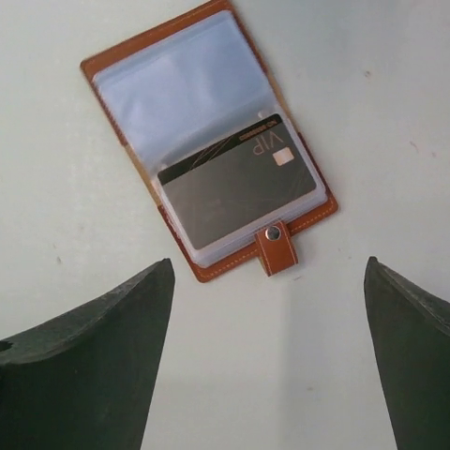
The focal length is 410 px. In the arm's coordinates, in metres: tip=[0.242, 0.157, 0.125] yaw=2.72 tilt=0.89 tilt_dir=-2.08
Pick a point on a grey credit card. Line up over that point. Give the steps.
Grey credit card: at (244, 177)
Spot straight below the gripper: (248, 250)
Error right in the picture ≈ -0.003 m
Error up in the picture ≈ 0.045 m
Picture right, in the arm's axes = (cos(yaw), sin(yaw)) = (cos(2.72), sin(2.72)) = (-0.912, 0.409)
Picture up, in the arm's axes = (-sin(yaw), cos(yaw)) = (-0.409, -0.912)
Move = error right * picture right + error up * picture up = -0.003 * (-0.912, 0.409) + 0.045 * (-0.409, -0.912) = (-0.016, -0.042) m
Goal = tip + move = (0.242, 0.157) + (-0.016, -0.042) = (0.226, 0.115) m
Distance to move = sqrt((-0.016)^2 + (-0.042)^2) = 0.045 m
Lined up before the move (within 0.02 m)? 0.045 >= 0.02, so no
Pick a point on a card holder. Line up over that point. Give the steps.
Card holder: at (184, 84)
Spot straight below the gripper: (248, 250)
Error right in the picture ≈ -0.040 m
Error up in the picture ≈ 0.102 m
Picture right, in the arm's axes = (cos(yaw), sin(yaw)) = (cos(2.72), sin(2.72)) = (-0.912, 0.409)
Picture up, in the arm's axes = (-sin(yaw), cos(yaw)) = (-0.409, -0.912)
Move = error right * picture right + error up * picture up = -0.040 * (-0.912, 0.409) + 0.102 * (-0.409, -0.912) = (-0.005, -0.109) m
Goal = tip + move = (0.242, 0.157) + (-0.005, -0.109) = (0.237, 0.048) m
Distance to move = sqrt((-0.005)^2 + (-0.109)^2) = 0.109 m
Lined up before the move (within 0.02 m)? 0.109 >= 0.02, so no
